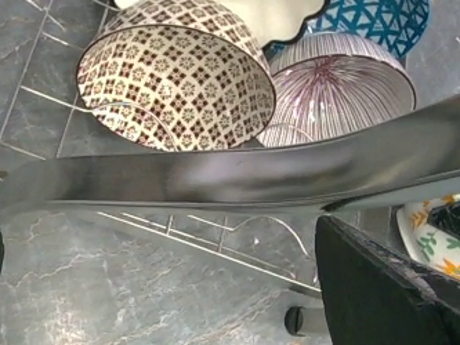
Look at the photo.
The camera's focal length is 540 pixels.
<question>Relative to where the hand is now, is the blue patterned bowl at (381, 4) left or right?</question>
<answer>Right.</answer>
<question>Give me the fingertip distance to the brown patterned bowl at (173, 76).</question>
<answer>Around 21.5 centimetres, I'd say.</answer>
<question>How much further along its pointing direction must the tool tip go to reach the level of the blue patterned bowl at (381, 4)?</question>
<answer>About 24.0 centimetres.</answer>
